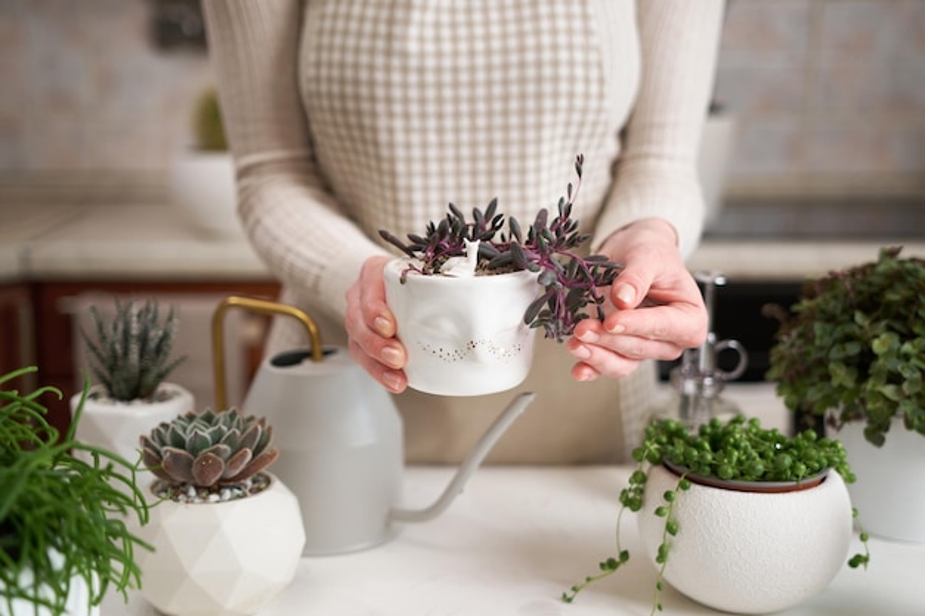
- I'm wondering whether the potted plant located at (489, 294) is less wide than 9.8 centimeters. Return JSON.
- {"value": false}
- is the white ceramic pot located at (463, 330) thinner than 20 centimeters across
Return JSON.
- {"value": true}
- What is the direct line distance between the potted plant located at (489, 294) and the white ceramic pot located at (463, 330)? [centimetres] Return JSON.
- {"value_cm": 3.0}
